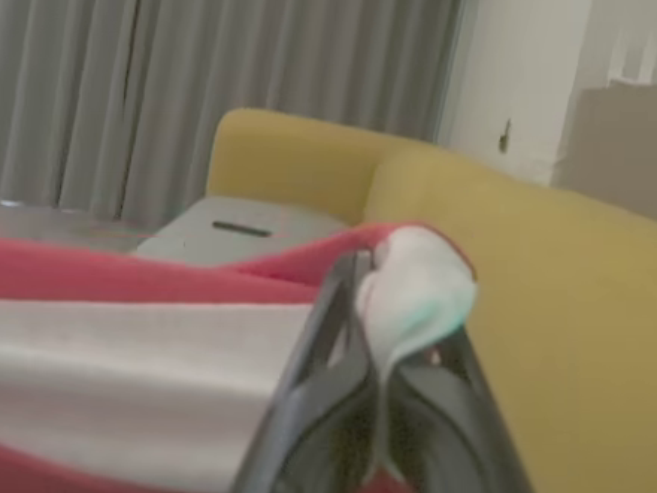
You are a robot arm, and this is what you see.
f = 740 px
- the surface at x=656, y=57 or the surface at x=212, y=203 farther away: The surface at x=212, y=203.
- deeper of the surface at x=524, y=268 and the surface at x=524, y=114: The surface at x=524, y=114.
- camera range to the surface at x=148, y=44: 3.5 m.
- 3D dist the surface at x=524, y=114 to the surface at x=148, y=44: 2.1 m.
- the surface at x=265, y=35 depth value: 3.5 m.
